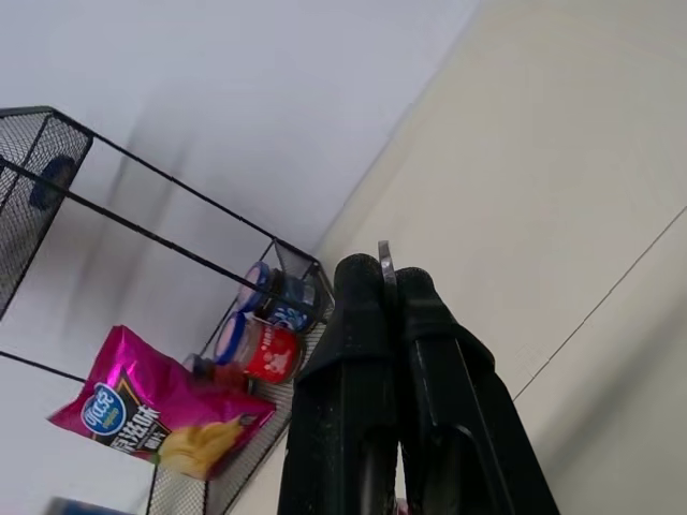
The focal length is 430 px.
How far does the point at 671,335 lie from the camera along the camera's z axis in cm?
17.7

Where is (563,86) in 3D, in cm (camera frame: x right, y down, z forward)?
(16.6, -12.7, 31.1)

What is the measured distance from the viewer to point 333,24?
481 mm

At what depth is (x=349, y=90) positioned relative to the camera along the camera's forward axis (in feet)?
1.69

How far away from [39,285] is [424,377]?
0.59 meters

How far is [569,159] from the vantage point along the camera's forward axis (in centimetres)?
27.1

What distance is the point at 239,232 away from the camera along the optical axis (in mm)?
545

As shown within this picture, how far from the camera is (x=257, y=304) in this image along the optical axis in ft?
1.43

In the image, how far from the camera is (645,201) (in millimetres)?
214

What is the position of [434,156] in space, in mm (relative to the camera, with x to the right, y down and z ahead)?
(97, -103, 429)

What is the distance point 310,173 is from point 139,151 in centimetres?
20.3

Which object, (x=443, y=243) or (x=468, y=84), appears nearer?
(x=443, y=243)

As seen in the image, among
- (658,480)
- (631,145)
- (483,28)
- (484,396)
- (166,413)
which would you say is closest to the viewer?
(484,396)

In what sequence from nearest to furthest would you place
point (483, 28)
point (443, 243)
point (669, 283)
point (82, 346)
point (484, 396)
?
point (484, 396)
point (669, 283)
point (443, 243)
point (483, 28)
point (82, 346)

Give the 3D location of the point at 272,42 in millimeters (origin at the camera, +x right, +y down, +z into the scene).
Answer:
(-75, -243, 475)

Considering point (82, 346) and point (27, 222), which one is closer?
point (27, 222)

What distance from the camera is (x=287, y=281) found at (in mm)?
452

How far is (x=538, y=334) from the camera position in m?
0.23

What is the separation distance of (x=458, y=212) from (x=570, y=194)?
98 mm

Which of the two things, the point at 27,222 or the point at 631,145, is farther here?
the point at 27,222

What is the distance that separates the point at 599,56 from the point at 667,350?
22.0 cm

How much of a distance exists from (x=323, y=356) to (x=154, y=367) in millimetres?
398

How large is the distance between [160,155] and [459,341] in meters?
0.50
